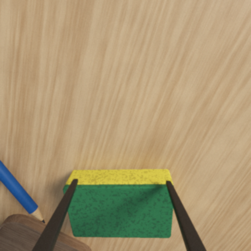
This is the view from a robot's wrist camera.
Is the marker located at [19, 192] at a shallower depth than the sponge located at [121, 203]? no
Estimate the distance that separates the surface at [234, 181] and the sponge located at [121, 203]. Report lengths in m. 0.135
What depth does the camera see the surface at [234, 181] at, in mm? 201
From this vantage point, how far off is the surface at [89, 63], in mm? 158
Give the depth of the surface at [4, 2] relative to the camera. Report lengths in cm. 14.3
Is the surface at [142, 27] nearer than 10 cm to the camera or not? no
